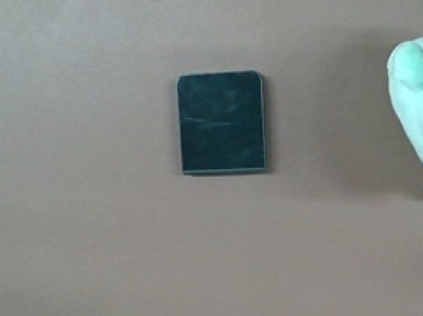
- Does the phone near (221, 123) stretch wider than 1.3in?
- Yes.
